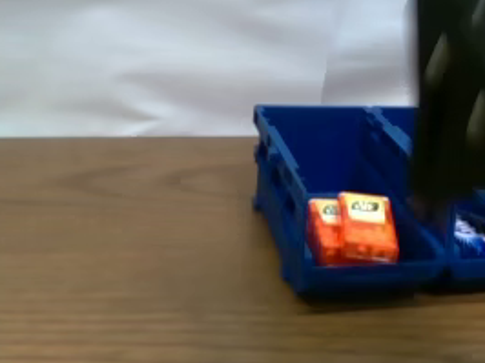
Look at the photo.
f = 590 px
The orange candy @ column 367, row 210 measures 36 millimeters across.
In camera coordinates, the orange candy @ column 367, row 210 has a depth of 406 millimeters.
